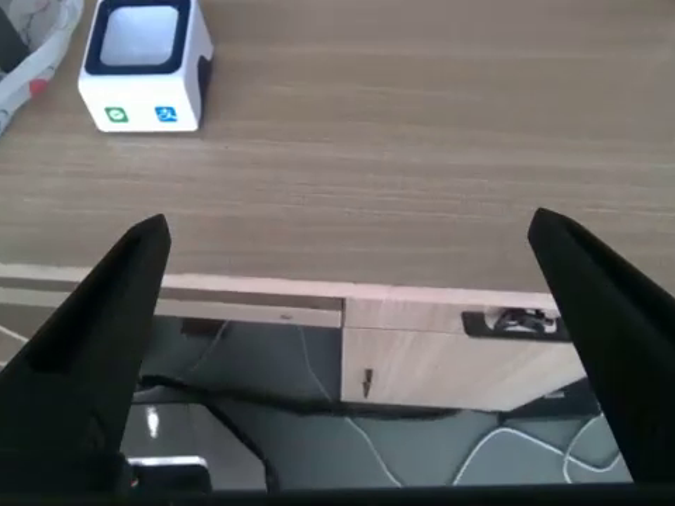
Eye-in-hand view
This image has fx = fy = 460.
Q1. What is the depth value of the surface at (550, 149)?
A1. 0.430 m

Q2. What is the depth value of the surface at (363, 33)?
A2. 0.498 m

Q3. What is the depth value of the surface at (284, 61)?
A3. 0.474 m

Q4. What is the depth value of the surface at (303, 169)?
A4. 0.411 m

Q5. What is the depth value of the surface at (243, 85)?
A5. 0.457 m

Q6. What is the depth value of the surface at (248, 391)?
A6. 1.018 m

